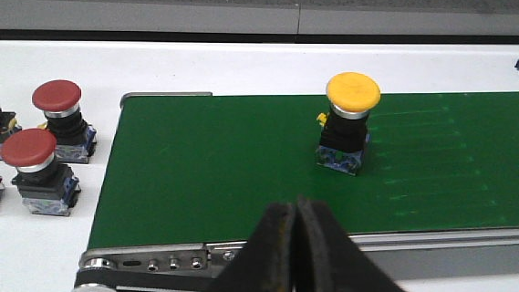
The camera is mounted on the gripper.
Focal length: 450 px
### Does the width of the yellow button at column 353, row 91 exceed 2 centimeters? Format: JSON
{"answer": true}

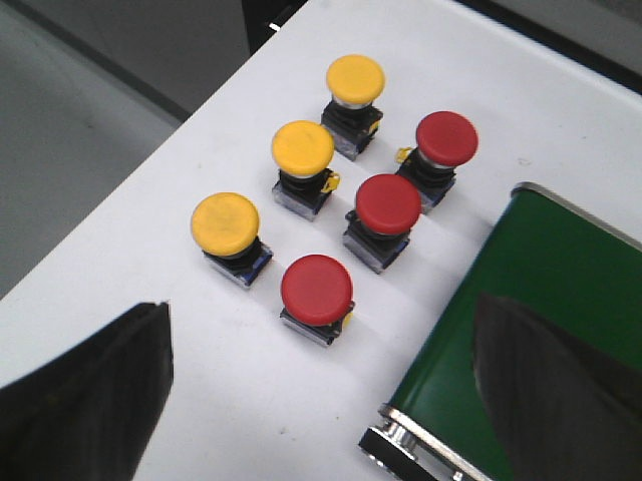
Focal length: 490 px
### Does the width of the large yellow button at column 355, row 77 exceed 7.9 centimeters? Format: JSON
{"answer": false}

